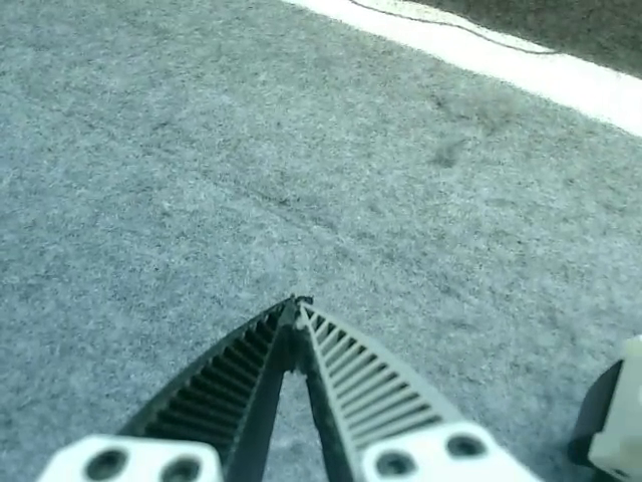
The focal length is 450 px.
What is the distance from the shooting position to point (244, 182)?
24.4 cm

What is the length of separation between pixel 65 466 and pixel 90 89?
26.4cm

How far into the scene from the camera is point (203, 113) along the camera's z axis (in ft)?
0.879

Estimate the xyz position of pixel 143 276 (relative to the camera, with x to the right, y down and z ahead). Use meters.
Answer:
(-0.084, 0.017, 0.214)

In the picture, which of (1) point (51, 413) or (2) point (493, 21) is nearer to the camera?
(1) point (51, 413)

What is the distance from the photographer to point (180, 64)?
289mm

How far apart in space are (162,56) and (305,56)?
0.092 meters

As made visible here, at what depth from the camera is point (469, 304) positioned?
0.212m

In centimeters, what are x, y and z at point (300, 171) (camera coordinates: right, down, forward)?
(-1.2, -3.8, 24.8)

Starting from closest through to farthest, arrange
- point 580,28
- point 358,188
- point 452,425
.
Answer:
point 452,425
point 358,188
point 580,28

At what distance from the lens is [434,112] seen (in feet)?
0.898

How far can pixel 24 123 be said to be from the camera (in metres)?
0.261

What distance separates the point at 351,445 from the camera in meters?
0.078

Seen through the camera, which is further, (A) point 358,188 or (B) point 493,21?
(B) point 493,21

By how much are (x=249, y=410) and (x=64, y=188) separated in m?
0.203

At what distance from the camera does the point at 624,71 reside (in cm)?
29.9

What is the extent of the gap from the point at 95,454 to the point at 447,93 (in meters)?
0.271

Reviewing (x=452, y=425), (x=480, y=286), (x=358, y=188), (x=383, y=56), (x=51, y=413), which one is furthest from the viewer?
(x=383, y=56)

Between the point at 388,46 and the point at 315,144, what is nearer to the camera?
the point at 315,144

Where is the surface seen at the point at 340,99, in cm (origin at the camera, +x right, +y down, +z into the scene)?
(1.2, -8.6, 27.7)

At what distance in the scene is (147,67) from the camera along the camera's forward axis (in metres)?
0.286

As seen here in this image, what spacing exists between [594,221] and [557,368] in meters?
0.086

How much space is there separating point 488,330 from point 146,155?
0.652ft
